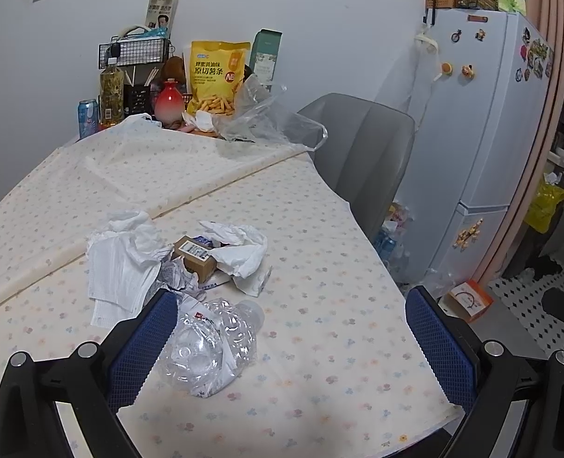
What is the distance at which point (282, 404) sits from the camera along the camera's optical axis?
8.17 inches

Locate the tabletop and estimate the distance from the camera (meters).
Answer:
(313,238), 0.418 meters

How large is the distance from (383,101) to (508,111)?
0.606 meters

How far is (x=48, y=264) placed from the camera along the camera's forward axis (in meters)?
0.261

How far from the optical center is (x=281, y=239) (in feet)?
1.329

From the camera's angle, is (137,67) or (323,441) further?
(137,67)

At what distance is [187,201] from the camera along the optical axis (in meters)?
0.444

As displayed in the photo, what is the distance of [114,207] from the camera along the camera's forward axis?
15.74 inches

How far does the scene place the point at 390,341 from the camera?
275 mm

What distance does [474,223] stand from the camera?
1.060 meters

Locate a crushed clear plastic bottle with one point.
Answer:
[211, 340]

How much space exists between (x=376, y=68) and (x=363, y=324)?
48.33 inches

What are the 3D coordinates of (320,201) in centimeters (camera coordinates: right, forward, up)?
(7.1, 52.2, 5.1)

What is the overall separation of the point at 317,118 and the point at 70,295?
919 millimetres

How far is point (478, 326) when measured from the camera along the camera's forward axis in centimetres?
118.4

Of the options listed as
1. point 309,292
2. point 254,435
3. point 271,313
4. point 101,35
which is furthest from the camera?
point 101,35

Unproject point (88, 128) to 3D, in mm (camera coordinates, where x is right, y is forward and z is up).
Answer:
(-547, 629, 268)

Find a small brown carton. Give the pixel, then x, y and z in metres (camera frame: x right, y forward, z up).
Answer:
[195,256], at (-0.088, 0.280, -0.029)

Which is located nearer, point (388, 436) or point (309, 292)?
point (388, 436)

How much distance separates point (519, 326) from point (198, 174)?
1.806 m
